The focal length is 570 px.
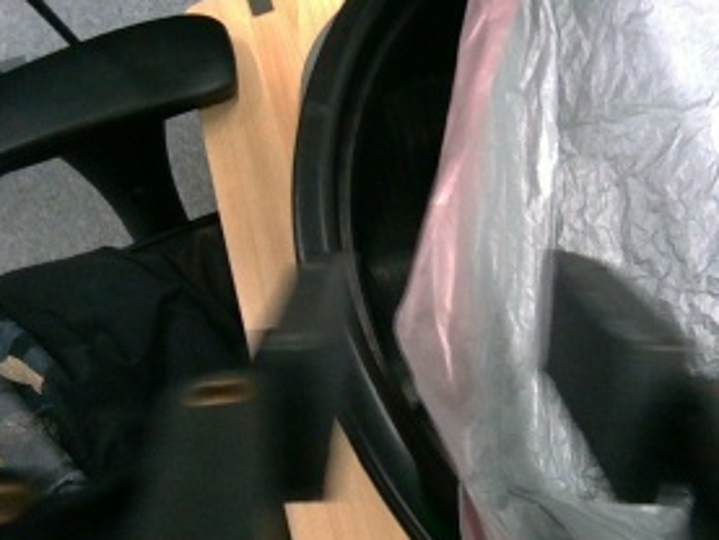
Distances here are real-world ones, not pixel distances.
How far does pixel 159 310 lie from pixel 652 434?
0.397m

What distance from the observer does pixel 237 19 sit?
1.722 feet

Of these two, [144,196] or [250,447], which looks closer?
[250,447]

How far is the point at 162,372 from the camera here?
1.338ft

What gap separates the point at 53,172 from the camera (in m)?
1.294

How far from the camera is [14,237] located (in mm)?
1245

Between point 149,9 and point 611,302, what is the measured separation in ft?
5.391

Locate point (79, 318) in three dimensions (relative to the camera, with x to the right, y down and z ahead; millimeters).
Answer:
(-200, 34, 419)

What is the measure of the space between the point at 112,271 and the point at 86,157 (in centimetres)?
13.4

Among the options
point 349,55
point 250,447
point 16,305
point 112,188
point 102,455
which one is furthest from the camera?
point 112,188

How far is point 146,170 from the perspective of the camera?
56.5 centimetres

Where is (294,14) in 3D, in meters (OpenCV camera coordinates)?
(-0.058, -0.234, 0.518)

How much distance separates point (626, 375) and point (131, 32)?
20.16 inches

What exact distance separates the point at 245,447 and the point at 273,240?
37.6cm

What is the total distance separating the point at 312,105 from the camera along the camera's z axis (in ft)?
0.509

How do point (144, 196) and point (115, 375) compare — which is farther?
point (144, 196)

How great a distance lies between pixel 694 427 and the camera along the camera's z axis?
67 mm

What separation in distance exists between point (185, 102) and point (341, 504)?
327mm

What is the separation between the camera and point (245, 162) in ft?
1.520

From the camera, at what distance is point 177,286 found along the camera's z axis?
1.459 ft

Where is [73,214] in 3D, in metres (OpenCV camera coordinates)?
(-0.608, -0.120, 1.249)

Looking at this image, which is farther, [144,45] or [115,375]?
[144,45]

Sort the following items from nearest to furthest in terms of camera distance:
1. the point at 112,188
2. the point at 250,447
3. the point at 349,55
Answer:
1. the point at 250,447
2. the point at 349,55
3. the point at 112,188
